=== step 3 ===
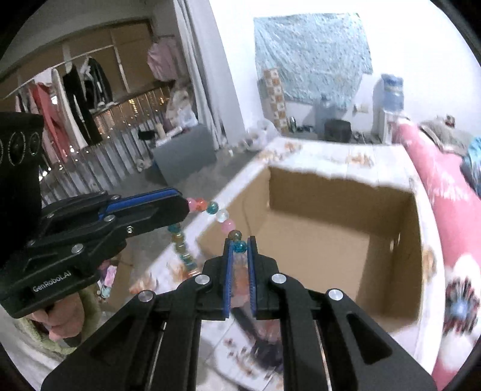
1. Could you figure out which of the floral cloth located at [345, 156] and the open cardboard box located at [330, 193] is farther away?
The floral cloth.
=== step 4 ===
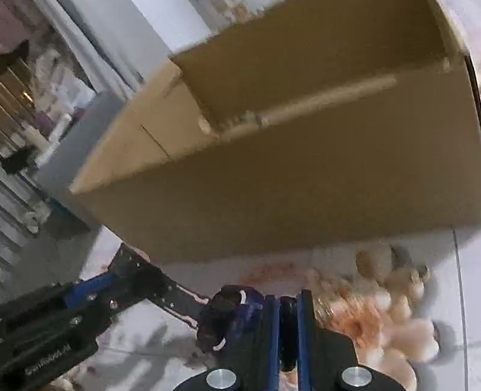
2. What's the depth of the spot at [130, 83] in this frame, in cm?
200.0cm.
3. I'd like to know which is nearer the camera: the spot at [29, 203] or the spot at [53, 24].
The spot at [53, 24].
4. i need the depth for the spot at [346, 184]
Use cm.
19.3cm.
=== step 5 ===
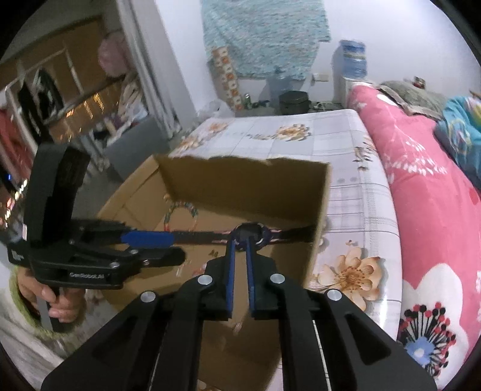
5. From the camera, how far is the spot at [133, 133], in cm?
132.4cm.
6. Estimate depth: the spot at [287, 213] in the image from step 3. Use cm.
41.1cm.
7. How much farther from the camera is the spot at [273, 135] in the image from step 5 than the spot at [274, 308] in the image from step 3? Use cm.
41.1cm.
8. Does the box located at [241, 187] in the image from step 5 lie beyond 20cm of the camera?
Yep.
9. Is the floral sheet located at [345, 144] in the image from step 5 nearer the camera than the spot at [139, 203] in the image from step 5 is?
Nope.
